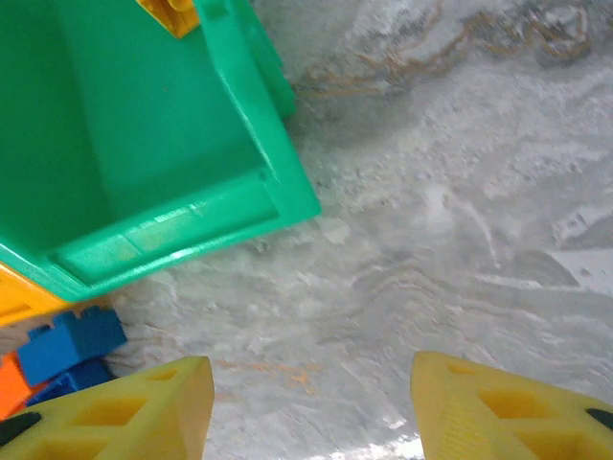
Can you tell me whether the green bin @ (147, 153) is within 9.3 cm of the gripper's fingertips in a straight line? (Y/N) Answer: N
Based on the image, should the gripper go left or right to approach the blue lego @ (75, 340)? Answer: left
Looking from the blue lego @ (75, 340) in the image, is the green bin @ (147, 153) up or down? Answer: up
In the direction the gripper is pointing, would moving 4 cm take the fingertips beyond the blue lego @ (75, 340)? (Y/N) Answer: N
